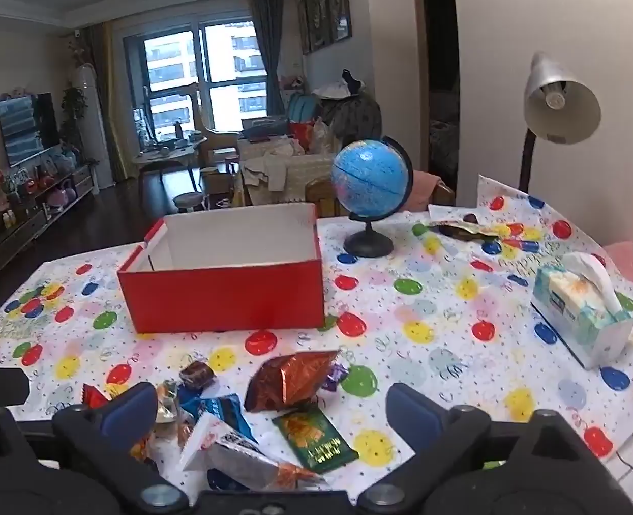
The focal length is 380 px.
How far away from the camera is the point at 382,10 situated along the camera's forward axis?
1959 millimetres

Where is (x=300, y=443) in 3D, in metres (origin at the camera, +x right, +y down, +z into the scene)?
(-0.013, 0.181, 0.340)

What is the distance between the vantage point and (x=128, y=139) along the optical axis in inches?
182.07

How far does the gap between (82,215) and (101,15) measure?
2.62 metres

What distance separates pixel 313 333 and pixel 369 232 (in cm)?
29.6

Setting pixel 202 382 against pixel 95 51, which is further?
pixel 95 51

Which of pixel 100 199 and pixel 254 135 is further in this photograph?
pixel 100 199

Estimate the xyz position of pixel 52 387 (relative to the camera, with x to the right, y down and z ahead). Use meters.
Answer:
(-0.365, 0.173, 0.411)

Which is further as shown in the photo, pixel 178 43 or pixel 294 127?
pixel 178 43

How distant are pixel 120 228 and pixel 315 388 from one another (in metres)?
3.25

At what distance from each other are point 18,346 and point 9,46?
4145 mm

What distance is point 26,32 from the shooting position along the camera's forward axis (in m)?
2.75

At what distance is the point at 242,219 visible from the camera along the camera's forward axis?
671 millimetres

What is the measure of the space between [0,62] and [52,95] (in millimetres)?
1067

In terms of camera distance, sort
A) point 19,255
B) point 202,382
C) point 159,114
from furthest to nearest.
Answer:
1. point 159,114
2. point 19,255
3. point 202,382

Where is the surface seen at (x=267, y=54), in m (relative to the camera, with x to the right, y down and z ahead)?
(-0.575, -2.727, 4.519)

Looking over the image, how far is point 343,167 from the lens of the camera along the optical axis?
65.1 centimetres

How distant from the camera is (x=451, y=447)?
2.78 inches

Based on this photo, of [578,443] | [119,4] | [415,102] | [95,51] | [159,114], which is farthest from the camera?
[159,114]

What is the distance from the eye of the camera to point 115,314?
1.864 ft

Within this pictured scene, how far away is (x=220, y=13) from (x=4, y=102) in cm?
295.5

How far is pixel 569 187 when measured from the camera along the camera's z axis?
2.671ft

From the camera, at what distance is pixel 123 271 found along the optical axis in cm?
47.0
